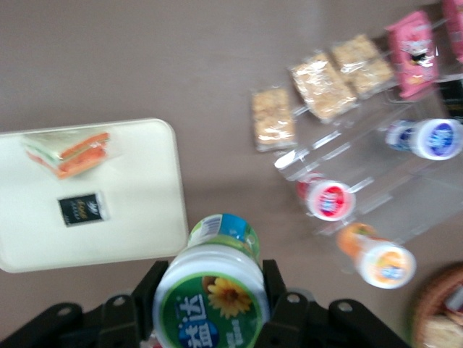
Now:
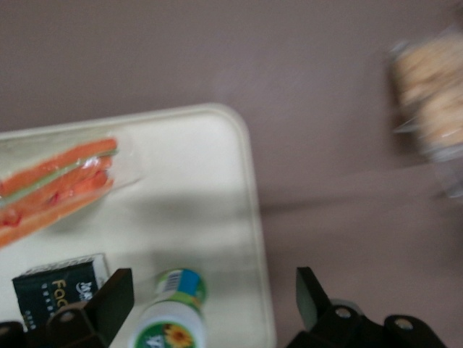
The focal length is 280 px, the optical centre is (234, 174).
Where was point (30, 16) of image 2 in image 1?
[66, 69]
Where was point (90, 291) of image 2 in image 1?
[96, 208]
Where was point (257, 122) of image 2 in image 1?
[181, 127]
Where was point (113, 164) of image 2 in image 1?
[108, 146]
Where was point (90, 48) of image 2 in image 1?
[95, 86]
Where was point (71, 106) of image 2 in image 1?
[86, 115]
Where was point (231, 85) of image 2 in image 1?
[167, 108]
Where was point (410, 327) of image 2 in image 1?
on the gripper
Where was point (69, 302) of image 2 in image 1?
[85, 212]
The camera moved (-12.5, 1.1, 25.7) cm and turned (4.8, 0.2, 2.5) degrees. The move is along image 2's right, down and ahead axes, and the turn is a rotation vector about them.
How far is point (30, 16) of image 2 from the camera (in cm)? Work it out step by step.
Match in image 1: (66, 69)
Lens distortion: small
Without the rotation = (66, 69) rotated by (-4.8, -0.2, -2.5) degrees = (65, 102)
Parallax in y = 102 − 16 = 86 px
Pixels from centre = 102 − 174 = -72 px
Depth = (focal length × move down − pixels from centre × move ahead) / parallax = (280 × 1.1 − (-72) × 25.7) / 86 = (308 − (-1850.4)) / 86 = 2158.4 / 86 = 25.1 cm
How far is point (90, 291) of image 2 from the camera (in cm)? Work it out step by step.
Match in image 1: (96, 208)
Lens distortion: small
Without the rotation = (96, 208) rotated by (-4.8, -0.2, -2.5) degrees = (95, 238)
Parallax in y = 238 − 291 = -53 px
Pixels from centre = 238 − 174 = 64 px
Depth = (focal length × move down − pixels from centre × move ahead) / parallax = (280 × 1.1 − 64 × 25.7) / (-53) = (308 − 1644.8) / (-53) = -1336.8 / (-53) = 25.2 cm
